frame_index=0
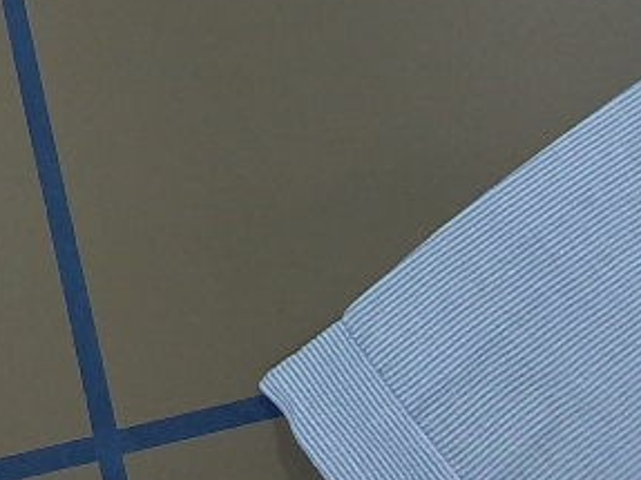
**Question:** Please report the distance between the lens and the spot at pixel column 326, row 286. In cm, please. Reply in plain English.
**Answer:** Estimated at 44 centimeters.

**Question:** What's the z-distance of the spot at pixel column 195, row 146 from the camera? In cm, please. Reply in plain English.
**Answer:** Approximately 45 centimeters.

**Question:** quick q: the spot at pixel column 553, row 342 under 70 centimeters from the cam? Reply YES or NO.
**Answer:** YES

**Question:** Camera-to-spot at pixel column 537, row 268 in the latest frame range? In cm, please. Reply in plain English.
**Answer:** Depth: 45 centimeters.

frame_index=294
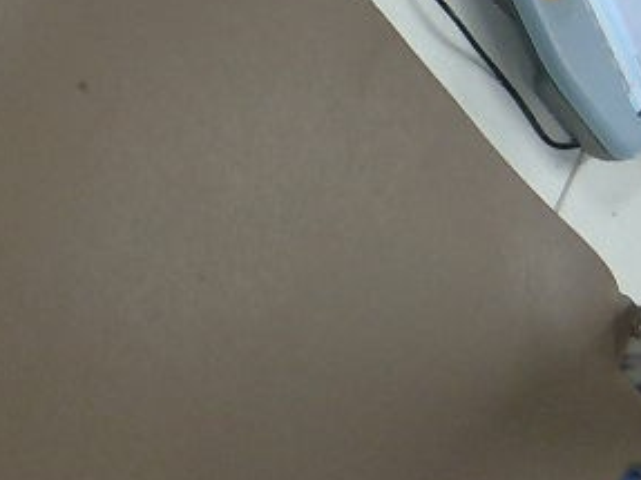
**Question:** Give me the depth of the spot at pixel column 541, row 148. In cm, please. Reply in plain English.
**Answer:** 62 centimeters.

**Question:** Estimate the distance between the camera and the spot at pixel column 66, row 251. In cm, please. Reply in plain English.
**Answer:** Around 29 centimeters.

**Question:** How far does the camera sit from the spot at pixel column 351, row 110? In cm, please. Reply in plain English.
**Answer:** It's 38 centimeters away.

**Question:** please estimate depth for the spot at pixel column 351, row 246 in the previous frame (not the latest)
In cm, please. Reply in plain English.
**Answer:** The spot at pixel column 351, row 246 in the previous frame (not the latest) sits about 45 centimeters away.

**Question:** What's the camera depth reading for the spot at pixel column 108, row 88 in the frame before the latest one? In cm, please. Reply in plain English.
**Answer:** The spot at pixel column 108, row 88 in the frame before the latest one sits about 45 centimeters away.

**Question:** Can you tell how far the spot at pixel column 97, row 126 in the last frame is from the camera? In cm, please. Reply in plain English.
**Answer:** 30 centimeters from the camera.

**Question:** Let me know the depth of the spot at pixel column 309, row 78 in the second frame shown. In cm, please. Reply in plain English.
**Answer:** Its depth is about 36 centimeters.

